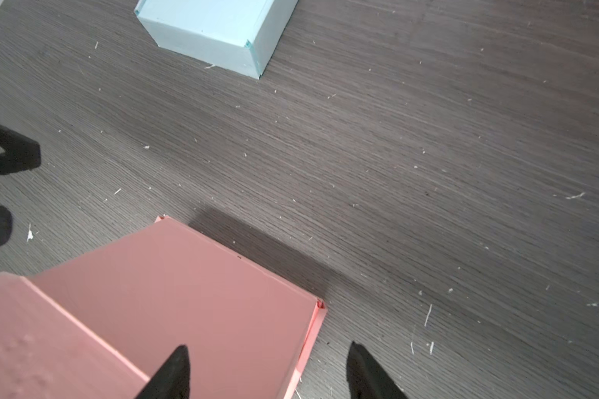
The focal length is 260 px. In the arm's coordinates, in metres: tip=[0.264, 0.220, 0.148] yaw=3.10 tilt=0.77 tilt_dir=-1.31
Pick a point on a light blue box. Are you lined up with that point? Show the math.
Light blue box: at (219, 19)
Going straight down, the gripper lands at: (298, 326)
Gap right in the picture ≈ -0.072 m
Gap up in the picture ≈ 0.258 m
Picture right, in the arm's axes = (cos(yaw), sin(yaw)) = (cos(3.10), sin(3.10)) = (-0.999, 0.042)
Picture up, in the arm's axes = (-sin(yaw), cos(yaw)) = (-0.042, -0.999)
Move = gap right * picture right + gap up * picture up = -0.072 * (-0.999, 0.042) + 0.258 * (-0.042, -0.999) = (0.061, -0.261) m
New position = tip + move = (0.264, 0.220) + (0.061, -0.261) = (0.325, -0.041) m
Length of the move = sqrt(0.061^2 + (-0.261)^2) = 0.268 m
Lined up (within 0.02 m)? 0.268 >= 0.02, so no
